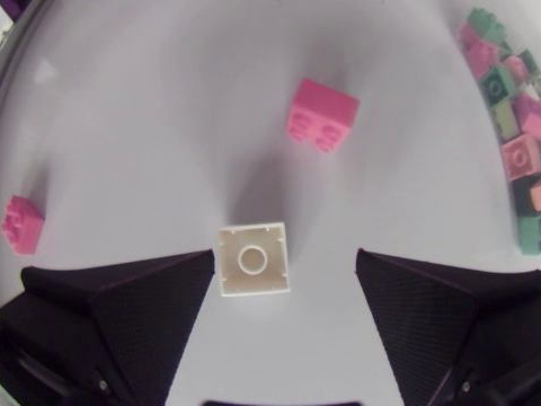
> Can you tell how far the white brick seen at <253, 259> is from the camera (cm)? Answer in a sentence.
The estimated depth of the white brick seen at <253, 259> from the camera is 11.5 cm.
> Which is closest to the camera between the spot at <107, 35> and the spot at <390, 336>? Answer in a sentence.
The spot at <107, 35> and the spot at <390, 336> differ in depth, and the closer of them is the spot at <390, 336>.
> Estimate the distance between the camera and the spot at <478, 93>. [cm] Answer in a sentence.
From the lens, the spot at <478, 93> is about 16.0 cm away.
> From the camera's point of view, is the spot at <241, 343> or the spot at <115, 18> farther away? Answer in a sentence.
Measured from the camera, the farther of the spot at <115, 18> and the spot at <241, 343> is the spot at <115, 18>.
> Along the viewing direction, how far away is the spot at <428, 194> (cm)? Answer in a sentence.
In camera coordinates, the spot at <428, 194> has a depth of 14.4 cm.
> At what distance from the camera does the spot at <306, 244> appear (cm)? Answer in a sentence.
The range from the camera to the spot at <306, 244> is 13.7 cm.
